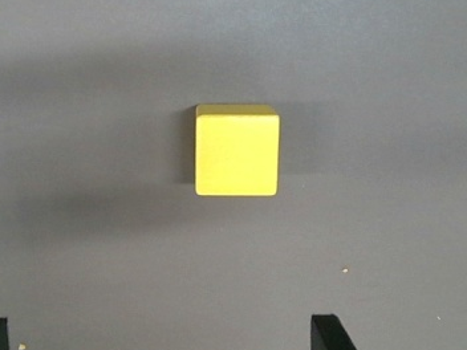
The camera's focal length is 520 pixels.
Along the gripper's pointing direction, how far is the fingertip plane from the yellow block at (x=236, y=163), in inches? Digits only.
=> 5.8
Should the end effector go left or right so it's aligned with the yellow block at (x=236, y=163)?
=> right
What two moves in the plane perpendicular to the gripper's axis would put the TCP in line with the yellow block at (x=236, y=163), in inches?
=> right by 1.5, up by 1.1
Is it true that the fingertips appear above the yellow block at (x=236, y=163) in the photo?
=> no
